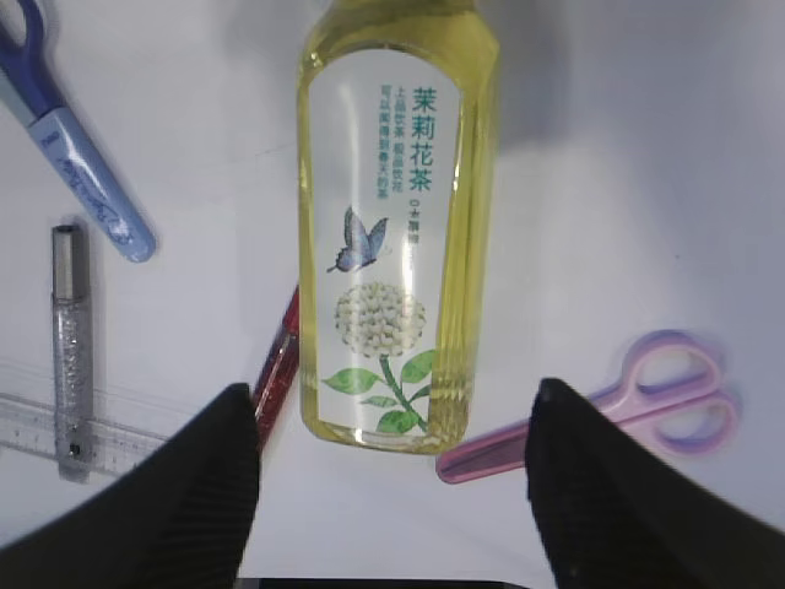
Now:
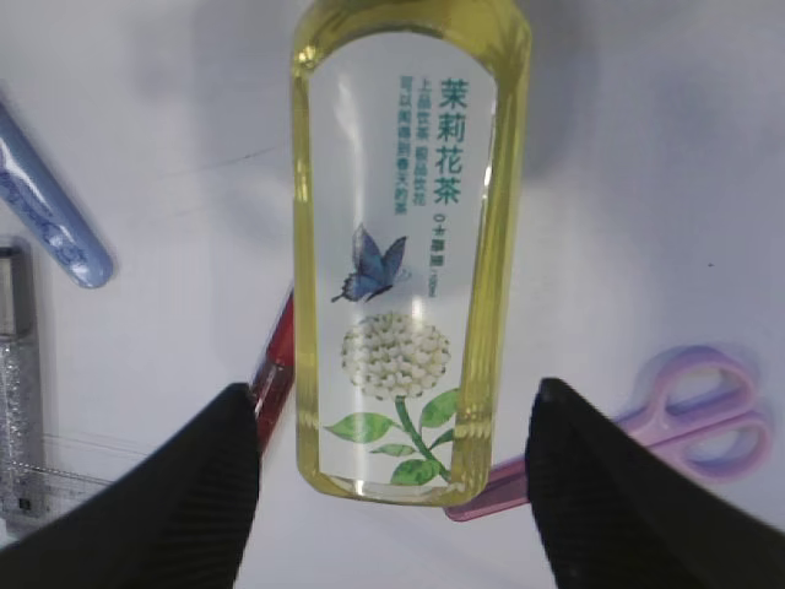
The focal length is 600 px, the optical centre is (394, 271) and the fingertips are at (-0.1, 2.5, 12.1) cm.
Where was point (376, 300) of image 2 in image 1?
[363, 271]
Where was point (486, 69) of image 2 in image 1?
[451, 80]
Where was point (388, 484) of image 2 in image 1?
[375, 432]
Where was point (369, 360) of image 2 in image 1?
[358, 322]
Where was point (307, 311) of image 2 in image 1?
[307, 280]
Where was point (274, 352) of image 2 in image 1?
[288, 323]
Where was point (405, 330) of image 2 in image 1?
[387, 298]
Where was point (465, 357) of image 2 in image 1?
[439, 325]
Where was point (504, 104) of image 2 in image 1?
[467, 109]
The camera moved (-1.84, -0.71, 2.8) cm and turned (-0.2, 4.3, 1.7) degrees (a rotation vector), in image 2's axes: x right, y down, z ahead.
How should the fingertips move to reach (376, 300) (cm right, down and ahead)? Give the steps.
In image 1: (363, 271)
Lens distortion: small
With the camera's turn undone = (363, 271) rotated by (0.2, -4.3, -1.7) degrees = (318, 270)
Parallax in x = 318 - 376 = -58 px
Pixels from centre = 318 - 394 = -76 px
Depth = (focal length * move right - pixels from centre * move ahead) / parallax = (600 * (-1.84) - (-76) * 2.8) / (-58) = (-1104 - (-212.8)) / (-58) = -891.2 / (-58) = 15.4 cm
Right of the camera = (x - centre x) * depth / focal length = (376 - 394) * 15.4 / 600 = -0.5 cm
Down from the camera = (y - centre y) * depth / focal length = (300 - 271) * 15.4 / 600 = 0.7 cm
From the fingertips = (right, down, depth) - fingertips = (-0.5, 0.7, 15.4) - (-0.1, 2.5, 12.1) = (-0.4, -1.8, 3.3) cm
Would the fingertips close on that exact spot? no
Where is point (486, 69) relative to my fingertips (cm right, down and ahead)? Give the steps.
In image 1: (451, 80)
Lens distortion: small
With the camera's turn undone = (451, 80) rotated by (0.2, -4.3, -1.7) degrees = (400, 78)
Parallax in x = 400 - 486 = -86 px
Pixels from centre = 400 - 394 = 6 px
Depth = (focal length * move right - pixels from centre * move ahead) / parallax = (600 * (-1.84) - 6 * 2.8) / (-86) = (-1104 - 16.8) / (-86) = -1120.8 / (-86) = 13.0 cm
Right of the camera = (x - centre x) * depth / focal length = (486 - 394) * 13.0 / 600 = 2.0 cm
Down from the camera = (y - centre y) * depth / focal length = (69 - 271) * 13.0 / 600 = -4.4 cm
From the fingertips = (right, down, depth) - fingertips = (2.0, -4.4, 13.0) - (-0.1, 2.5, 12.1) = (2.1, -6.9, 0.9) cm
Would the fingertips close on that exact spot? no
